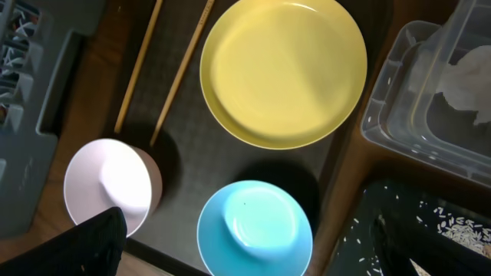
(1) how much sideways and how much vertical for the gripper to target the round yellow plate at (284, 68)
In centimetres, please. Reply in plain English.
Solution: Roughly 5 centimetres right and 2 centimetres up.
(2) In gripper coordinates, how is the thin wooden chopstick at (193, 42) offset from the fingertips, in centimetres? Reply in plain English.
Solution: 7 centimetres left, 5 centimetres up and 27 centimetres forward.
(3) How far are the pincers' tips from the grey dish rack at (44, 25), in centimetres? Reply in plain English.
Solution: approx 35 centimetres
